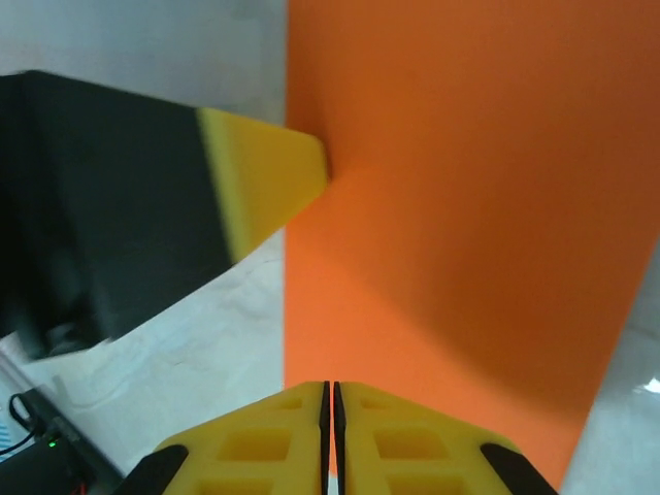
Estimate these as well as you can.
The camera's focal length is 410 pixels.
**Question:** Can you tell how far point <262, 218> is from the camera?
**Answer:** The depth is 3.9 inches.

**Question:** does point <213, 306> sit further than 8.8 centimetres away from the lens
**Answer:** yep

